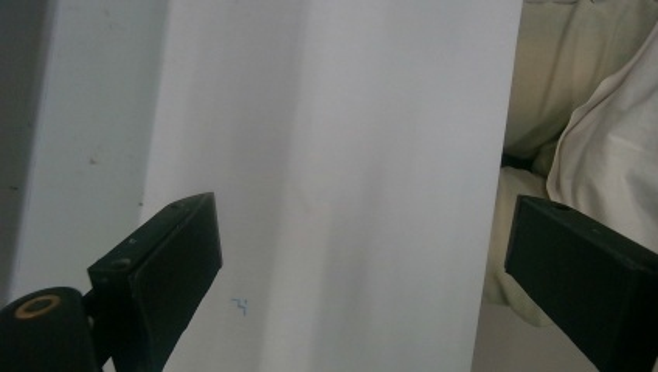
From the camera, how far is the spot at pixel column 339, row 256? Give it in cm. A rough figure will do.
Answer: Roughly 20cm.
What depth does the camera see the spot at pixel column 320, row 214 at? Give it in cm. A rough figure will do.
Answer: Roughly 21cm.
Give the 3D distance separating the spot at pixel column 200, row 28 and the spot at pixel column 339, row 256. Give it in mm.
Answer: Roughly 165mm.
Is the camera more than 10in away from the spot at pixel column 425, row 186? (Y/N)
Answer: N.
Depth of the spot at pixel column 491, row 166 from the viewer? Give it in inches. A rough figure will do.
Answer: Roughly 8in.
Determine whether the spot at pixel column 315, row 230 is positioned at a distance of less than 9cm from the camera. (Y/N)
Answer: N.
